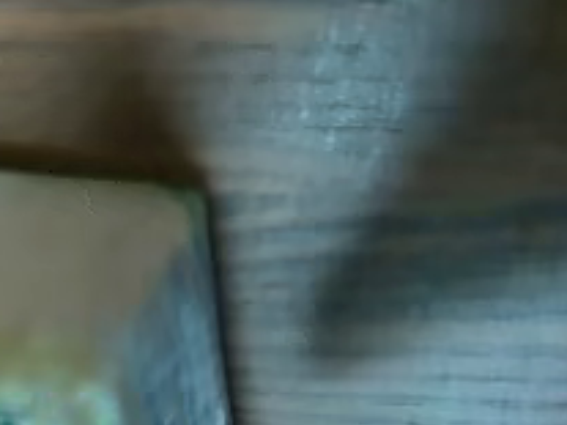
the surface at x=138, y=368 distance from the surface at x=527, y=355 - 4.0 centimeters
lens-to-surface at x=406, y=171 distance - 8.3 centimeters
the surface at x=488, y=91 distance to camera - 7.6 centimeters
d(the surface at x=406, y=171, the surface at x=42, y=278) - 3.5 centimeters
